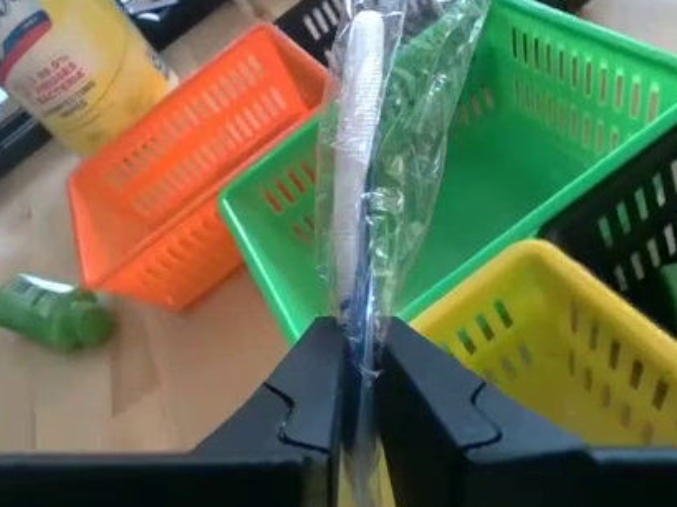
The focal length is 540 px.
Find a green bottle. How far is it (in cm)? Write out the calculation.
Pixel: (48, 310)
Edges: (44, 343), (62, 284)
Apparent size = sqrt((62 - 44)^2 + (343 - 284)^2) = 62 px
Real size: about 3.6 cm
Distance from the camera = focal length * real size / apparent size = 540 * 3.6 / 62 = 31.4 cm
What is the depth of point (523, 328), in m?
0.166
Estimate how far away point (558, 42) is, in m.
0.203
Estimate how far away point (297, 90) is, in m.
0.321
